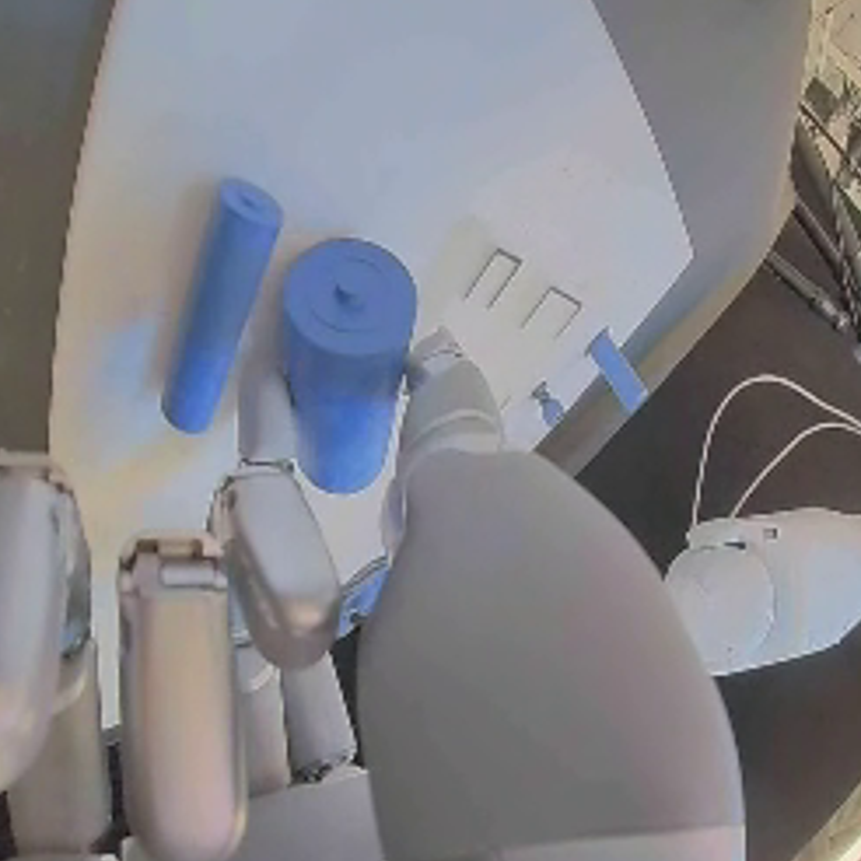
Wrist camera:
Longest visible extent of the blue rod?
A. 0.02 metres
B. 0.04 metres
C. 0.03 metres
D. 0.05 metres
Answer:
D
